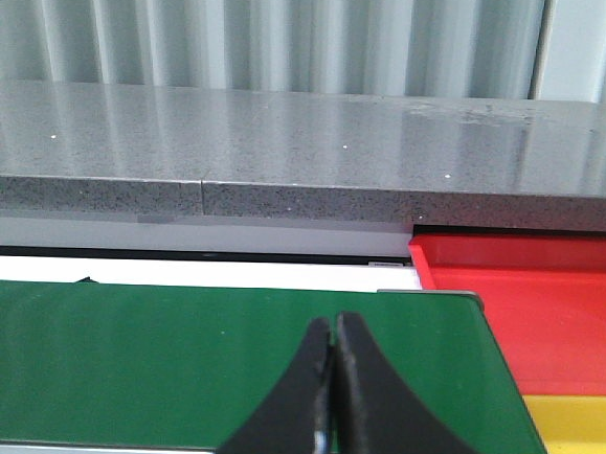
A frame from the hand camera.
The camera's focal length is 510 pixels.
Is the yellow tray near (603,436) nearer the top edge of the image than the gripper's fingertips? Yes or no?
no
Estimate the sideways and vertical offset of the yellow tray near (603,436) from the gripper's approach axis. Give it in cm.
17.4 centimeters right, 18.5 centimeters down
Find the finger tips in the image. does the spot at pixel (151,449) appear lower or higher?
lower
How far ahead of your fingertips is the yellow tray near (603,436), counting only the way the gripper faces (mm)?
roughly 172 millimeters
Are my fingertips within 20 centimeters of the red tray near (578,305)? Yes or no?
no
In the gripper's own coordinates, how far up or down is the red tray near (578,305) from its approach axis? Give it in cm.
18.5 centimeters down
